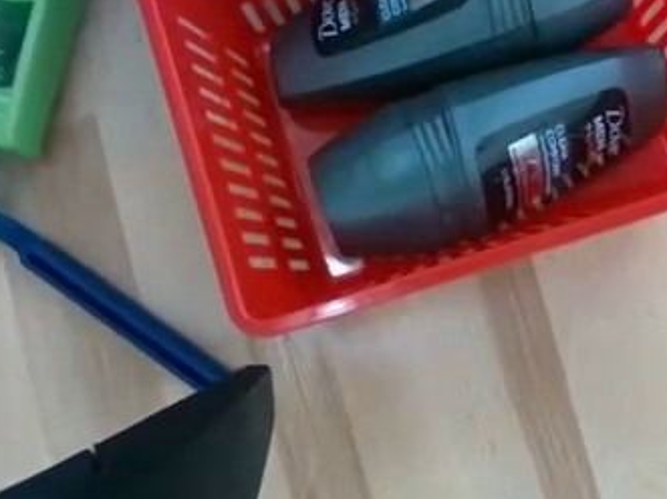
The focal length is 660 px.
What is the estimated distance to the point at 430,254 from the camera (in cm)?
18.8

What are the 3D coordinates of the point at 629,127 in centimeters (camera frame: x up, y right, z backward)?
(3.5, 8.5, -18.1)

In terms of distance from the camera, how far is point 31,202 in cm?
24.3

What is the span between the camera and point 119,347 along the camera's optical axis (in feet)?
0.760

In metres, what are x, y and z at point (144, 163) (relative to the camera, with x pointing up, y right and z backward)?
(0.028, -0.063, -0.237)

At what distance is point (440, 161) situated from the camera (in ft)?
0.565

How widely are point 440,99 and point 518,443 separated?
0.110 meters

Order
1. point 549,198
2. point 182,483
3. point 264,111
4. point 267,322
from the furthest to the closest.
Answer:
1. point 264,111
2. point 549,198
3. point 267,322
4. point 182,483

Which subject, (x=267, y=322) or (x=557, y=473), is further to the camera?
(x=557, y=473)

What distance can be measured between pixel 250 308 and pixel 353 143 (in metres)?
0.053

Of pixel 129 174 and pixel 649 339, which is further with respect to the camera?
pixel 129 174

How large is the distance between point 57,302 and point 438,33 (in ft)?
0.506

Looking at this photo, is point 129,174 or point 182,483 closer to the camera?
point 182,483

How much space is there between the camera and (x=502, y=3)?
174 millimetres

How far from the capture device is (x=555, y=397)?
0.201 m

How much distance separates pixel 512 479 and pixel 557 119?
0.370 feet

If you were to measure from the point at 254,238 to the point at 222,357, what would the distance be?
58 mm

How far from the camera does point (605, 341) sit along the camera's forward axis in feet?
0.655

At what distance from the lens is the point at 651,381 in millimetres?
195

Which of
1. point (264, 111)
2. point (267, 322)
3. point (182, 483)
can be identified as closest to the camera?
point (182, 483)

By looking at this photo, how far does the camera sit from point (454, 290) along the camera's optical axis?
211mm

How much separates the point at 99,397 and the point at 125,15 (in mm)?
131

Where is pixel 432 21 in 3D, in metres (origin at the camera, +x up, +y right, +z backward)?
(0.062, 0.027, -0.181)
